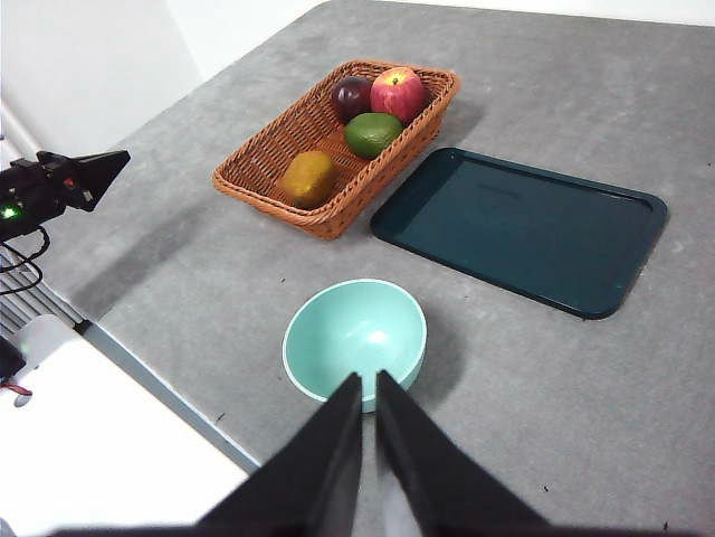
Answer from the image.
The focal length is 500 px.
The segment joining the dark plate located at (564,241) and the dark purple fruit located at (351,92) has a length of 33.0 cm.
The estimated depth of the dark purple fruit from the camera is 64.7 cm.
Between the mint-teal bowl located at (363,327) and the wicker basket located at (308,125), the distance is 33.9 cm.
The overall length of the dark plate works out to 26.9 cm.
